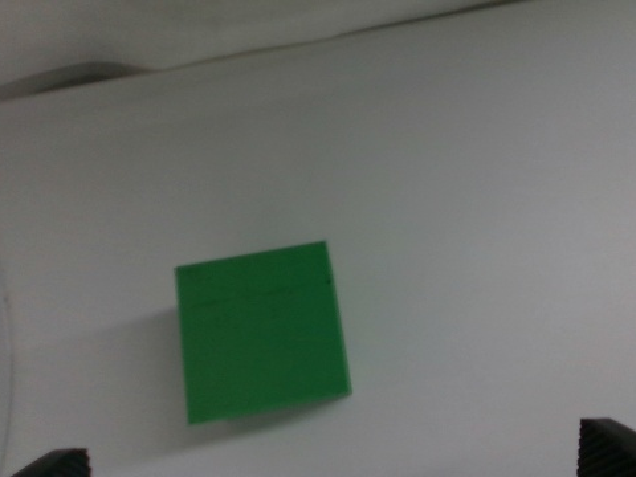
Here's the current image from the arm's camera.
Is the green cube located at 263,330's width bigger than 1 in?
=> yes
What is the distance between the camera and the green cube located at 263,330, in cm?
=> Maybe 19.9 cm.
